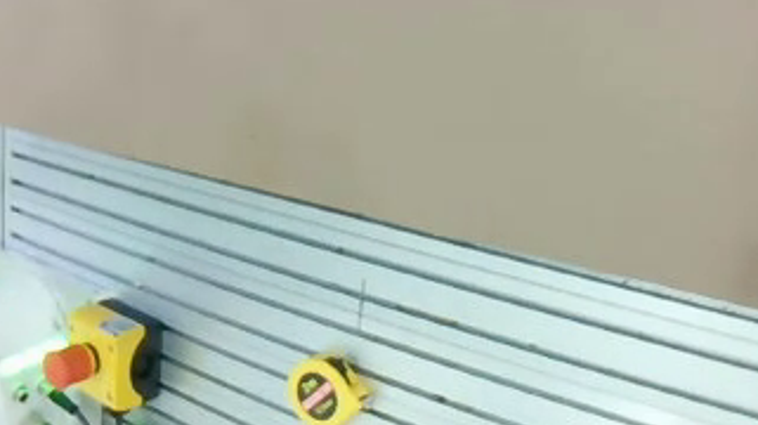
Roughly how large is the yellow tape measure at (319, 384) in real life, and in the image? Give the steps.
Actual size ≈ 5.9 cm
Edges: (299, 364), (352, 417)
Apparent size = √((352 - 299)² + (417 - 364)²) = 75 px
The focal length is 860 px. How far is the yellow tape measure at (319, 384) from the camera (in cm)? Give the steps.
Depth = focal length × actual size / apparent size = 860 × 5.9 / 75 = 67.7 cm
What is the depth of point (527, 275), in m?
0.567
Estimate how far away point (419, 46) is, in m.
0.428
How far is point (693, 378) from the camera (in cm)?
51.5
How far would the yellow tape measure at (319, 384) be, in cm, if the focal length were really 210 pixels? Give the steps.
Depth = focal length × actual size / apparent size = 210 × 5.9 / 75 = 16.5 cm
